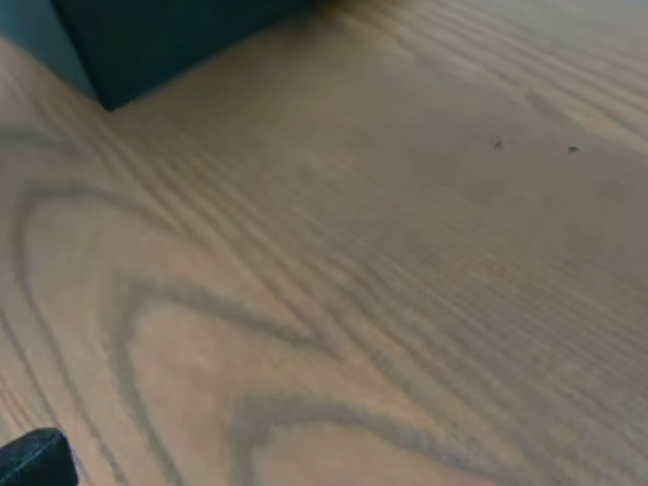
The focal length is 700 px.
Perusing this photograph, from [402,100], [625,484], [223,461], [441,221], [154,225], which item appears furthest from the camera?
[402,100]

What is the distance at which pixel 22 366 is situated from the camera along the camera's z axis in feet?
1.037

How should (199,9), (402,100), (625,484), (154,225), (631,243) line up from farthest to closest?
(199,9)
(402,100)
(154,225)
(631,243)
(625,484)

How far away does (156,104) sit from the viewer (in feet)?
1.463

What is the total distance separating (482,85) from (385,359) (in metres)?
0.193

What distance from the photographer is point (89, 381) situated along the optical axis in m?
0.302

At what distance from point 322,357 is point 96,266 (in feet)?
0.430

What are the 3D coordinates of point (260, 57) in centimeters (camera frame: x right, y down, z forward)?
(-4.0, -12.2, 46.5)

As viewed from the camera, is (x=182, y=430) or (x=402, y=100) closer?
(x=182, y=430)

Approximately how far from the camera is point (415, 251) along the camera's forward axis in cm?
31.6

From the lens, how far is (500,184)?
0.335 m

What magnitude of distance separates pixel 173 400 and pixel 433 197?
149mm

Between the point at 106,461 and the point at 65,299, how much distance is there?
0.309 ft

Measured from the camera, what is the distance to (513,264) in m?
0.299

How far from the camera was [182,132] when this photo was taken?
419 millimetres

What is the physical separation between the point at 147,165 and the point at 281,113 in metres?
0.080

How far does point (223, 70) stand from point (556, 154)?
22.7 centimetres

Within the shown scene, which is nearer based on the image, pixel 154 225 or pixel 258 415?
pixel 258 415

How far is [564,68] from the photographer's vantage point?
393mm

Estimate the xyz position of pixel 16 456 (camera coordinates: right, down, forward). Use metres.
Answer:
(-0.037, 0.026, 0.091)

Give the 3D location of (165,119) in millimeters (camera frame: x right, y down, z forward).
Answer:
(-93, -74, 432)

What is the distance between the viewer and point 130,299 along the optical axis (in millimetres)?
331

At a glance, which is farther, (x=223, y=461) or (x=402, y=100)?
(x=402, y=100)
